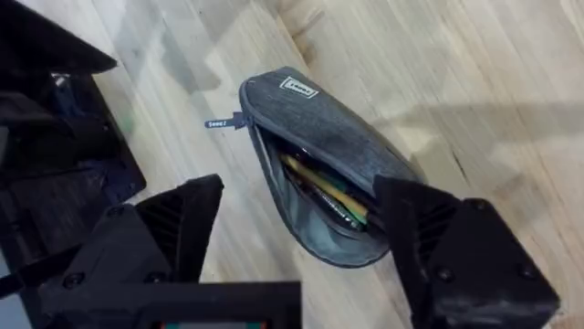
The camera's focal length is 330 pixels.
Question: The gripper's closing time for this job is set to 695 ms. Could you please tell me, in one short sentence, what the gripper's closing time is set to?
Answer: The gripper's closing time is set to 695 ms.

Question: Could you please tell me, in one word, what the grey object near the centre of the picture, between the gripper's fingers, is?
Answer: Pouch

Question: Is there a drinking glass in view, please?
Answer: No, there isn't.

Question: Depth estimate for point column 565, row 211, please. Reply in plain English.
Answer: 31.7 cm or so.

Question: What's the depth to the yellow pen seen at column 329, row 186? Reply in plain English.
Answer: I'd estimate 35.4 cm.

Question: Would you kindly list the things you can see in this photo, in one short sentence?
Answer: I can see an open grey pencil case with pens or pencils inside, a light wooden surface, black gripper fingers and some dark items on the left.

